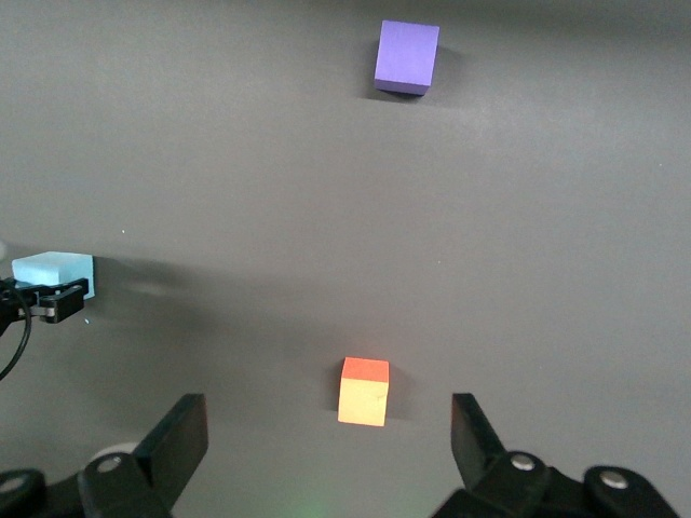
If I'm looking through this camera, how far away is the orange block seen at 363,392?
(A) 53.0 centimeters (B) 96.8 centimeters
A

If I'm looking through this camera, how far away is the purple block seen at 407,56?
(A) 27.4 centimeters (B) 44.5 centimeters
B

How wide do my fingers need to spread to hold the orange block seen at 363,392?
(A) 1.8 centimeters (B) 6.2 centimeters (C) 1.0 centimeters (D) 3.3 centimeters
B

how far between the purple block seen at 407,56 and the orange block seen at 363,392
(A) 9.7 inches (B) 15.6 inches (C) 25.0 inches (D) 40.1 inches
B

